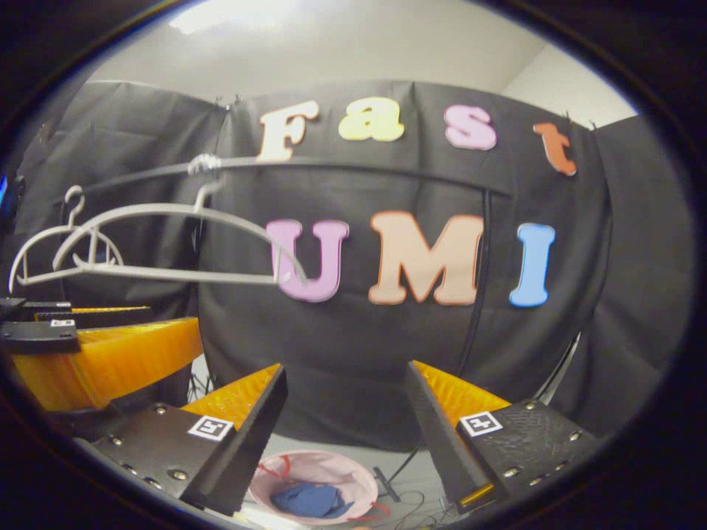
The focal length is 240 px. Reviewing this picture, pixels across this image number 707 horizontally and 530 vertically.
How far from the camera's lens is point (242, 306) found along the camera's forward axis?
0.793 metres

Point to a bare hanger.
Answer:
(166,243)

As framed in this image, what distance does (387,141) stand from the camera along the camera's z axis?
27.59 inches

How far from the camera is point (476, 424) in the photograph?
6.5 cm

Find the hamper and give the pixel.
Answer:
(322, 467)

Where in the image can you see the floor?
(402, 486)

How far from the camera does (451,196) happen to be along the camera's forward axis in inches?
25.94

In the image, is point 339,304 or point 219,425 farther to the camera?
point 339,304

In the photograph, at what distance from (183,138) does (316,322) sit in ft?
3.432

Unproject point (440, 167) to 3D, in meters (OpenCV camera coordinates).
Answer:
(0.285, -0.358, 0.665)

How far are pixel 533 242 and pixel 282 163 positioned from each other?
754 mm

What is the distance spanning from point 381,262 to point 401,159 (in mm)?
394

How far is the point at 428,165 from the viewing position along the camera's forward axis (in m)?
0.673

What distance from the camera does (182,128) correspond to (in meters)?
0.650

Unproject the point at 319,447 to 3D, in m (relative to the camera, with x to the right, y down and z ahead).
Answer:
(-0.147, 0.981, 0.786)

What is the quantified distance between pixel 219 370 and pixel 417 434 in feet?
3.005

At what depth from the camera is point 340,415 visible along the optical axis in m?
0.749

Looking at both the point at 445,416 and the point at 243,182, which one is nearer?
the point at 445,416

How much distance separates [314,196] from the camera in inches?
29.96

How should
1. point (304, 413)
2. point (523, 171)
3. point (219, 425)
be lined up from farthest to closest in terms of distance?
point (304, 413)
point (523, 171)
point (219, 425)
